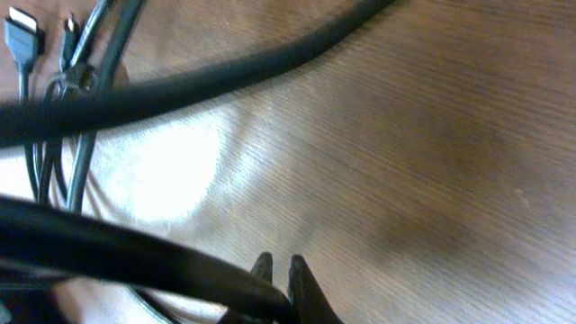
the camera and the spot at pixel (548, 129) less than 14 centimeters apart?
Yes.
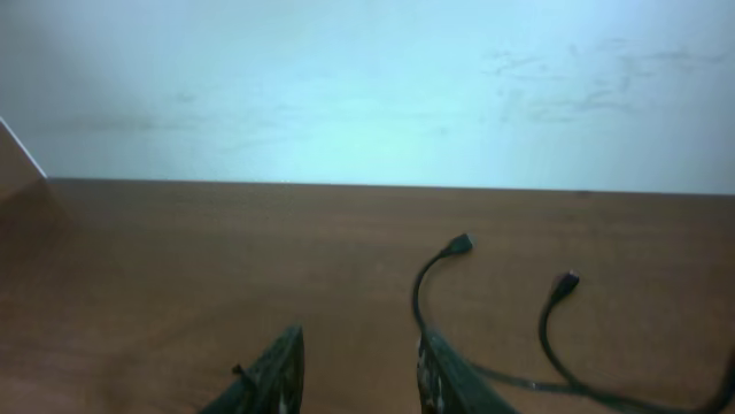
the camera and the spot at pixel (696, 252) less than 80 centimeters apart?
Yes.
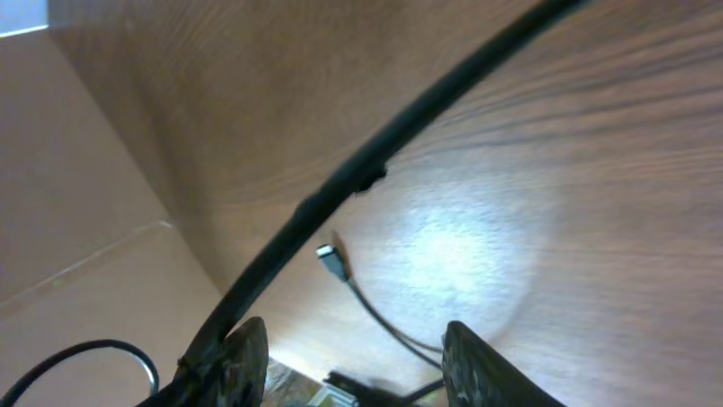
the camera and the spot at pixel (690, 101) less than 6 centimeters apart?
No.
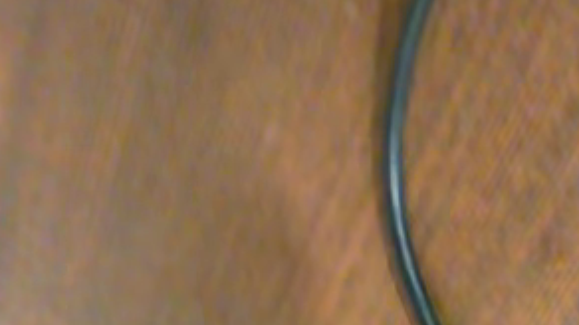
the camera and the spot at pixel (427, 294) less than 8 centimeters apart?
No.
